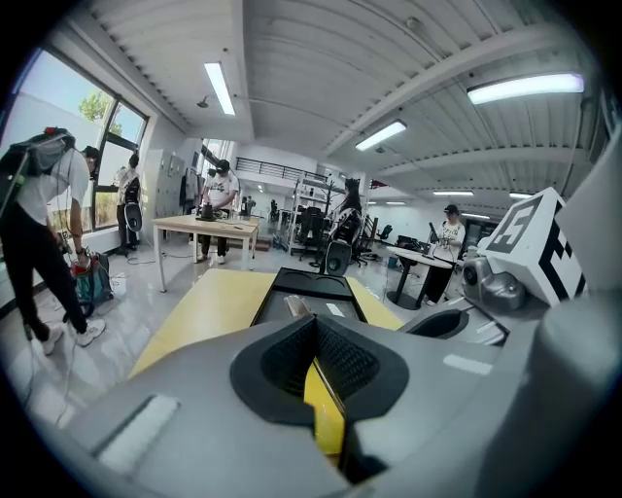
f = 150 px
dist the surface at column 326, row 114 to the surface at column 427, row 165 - 7.06 metres
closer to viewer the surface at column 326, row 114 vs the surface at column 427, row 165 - the surface at column 326, row 114
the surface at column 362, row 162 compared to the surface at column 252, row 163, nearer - the surface at column 362, row 162
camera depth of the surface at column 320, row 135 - 7.57 metres
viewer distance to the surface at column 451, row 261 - 4.77 metres
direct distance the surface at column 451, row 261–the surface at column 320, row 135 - 9.43 metres
